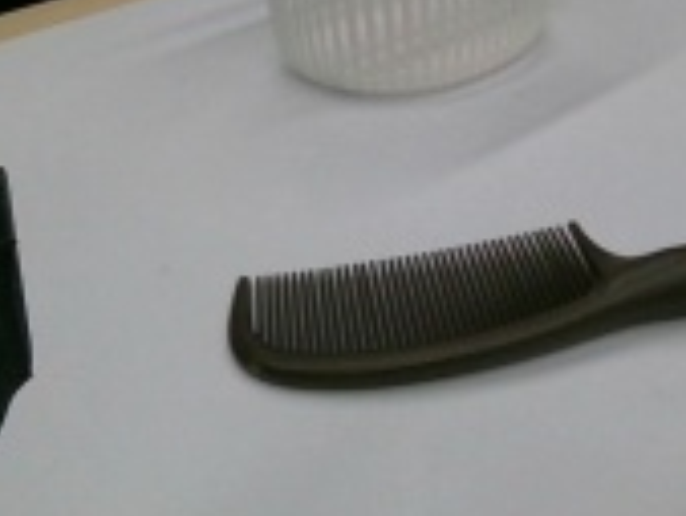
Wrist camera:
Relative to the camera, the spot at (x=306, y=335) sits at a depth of 9.6 in.
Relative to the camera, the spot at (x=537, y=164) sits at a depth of 12.2 in.
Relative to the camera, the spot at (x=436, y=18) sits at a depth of 13.3 in.
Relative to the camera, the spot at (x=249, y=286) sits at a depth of 10.4 in.
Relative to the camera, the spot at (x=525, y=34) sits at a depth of 14.8 in.
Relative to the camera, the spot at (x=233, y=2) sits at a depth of 18.3 in.
